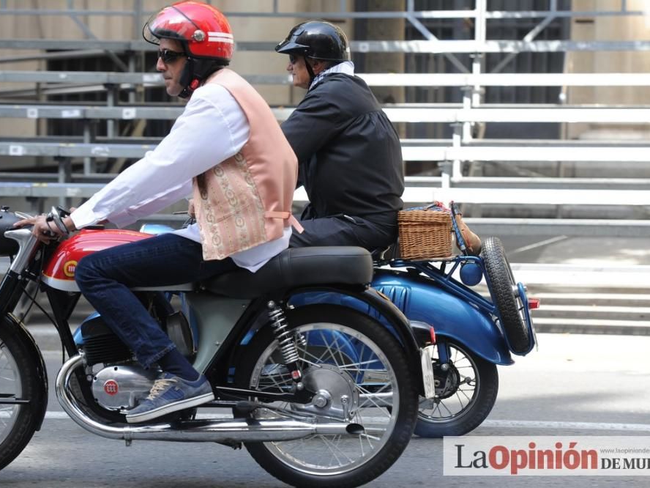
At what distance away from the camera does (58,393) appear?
412cm

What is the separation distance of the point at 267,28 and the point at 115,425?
10.7m

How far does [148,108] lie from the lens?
34.1 feet

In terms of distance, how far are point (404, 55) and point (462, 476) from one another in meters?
10.9

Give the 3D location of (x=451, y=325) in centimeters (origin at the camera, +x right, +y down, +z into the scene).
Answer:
(56, 36, 494)

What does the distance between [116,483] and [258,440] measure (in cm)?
70

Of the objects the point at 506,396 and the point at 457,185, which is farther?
the point at 457,185

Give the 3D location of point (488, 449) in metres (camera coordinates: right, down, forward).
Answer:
(0.71, 0.90, 4.91)

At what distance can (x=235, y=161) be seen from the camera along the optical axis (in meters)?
4.03

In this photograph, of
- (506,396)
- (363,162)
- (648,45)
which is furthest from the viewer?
(648,45)

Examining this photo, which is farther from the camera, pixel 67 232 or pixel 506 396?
pixel 506 396

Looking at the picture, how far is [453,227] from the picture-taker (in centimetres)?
502

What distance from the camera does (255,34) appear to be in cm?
1424

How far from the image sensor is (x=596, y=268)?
835 cm

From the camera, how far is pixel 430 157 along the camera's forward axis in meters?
9.15

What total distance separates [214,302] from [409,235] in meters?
1.11

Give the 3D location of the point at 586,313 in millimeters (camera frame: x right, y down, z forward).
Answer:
(1965, 519, 8434)

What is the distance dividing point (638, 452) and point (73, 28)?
12.5m

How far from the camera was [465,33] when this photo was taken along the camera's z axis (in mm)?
15356

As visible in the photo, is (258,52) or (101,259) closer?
(101,259)

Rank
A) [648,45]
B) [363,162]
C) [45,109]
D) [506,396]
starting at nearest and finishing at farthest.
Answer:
1. [363,162]
2. [506,396]
3. [45,109]
4. [648,45]

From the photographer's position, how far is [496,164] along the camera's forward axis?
41.9 ft

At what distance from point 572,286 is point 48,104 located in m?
6.20
